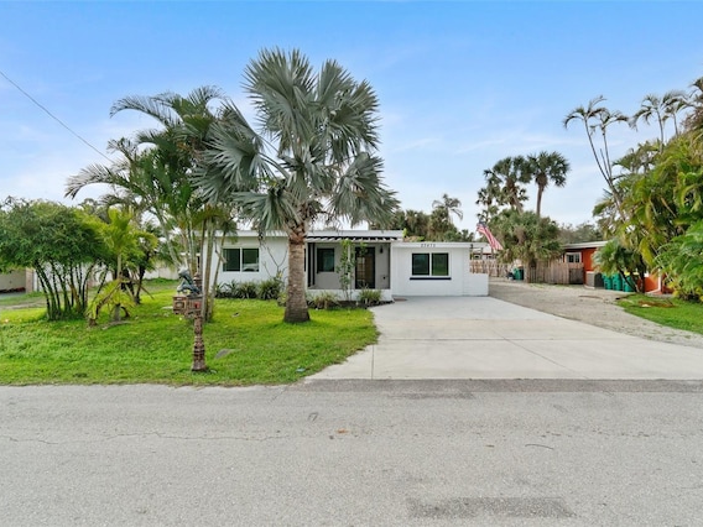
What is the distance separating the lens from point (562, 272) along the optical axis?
25206mm

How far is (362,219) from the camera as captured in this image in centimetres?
980

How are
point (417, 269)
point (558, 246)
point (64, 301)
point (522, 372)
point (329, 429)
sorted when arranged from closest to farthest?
1. point (329, 429)
2. point (522, 372)
3. point (64, 301)
4. point (417, 269)
5. point (558, 246)

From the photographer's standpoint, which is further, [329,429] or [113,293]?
[113,293]

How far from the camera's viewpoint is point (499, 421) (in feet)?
12.3

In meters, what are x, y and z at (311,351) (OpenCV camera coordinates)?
(-0.72, 1.60, 6.85)

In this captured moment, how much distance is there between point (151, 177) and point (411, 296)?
11599 millimetres

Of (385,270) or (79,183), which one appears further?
(385,270)

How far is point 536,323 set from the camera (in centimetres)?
1017

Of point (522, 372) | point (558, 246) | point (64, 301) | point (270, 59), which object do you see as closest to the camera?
point (522, 372)

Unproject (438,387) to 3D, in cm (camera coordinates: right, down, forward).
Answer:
(115, 163, 488)

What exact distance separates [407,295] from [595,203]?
11500 mm

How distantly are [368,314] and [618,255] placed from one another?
1315cm

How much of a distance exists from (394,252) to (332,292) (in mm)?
4273

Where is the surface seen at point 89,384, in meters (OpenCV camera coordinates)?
(-3.53, 1.63, 5.22)

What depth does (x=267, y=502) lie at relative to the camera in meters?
2.47

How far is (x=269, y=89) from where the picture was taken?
8828 millimetres

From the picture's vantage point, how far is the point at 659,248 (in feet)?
46.0

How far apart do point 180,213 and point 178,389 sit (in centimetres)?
612

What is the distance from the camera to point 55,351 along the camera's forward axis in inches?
281

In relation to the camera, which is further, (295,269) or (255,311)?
(255,311)

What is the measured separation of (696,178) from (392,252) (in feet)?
36.8

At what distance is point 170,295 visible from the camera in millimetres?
18053
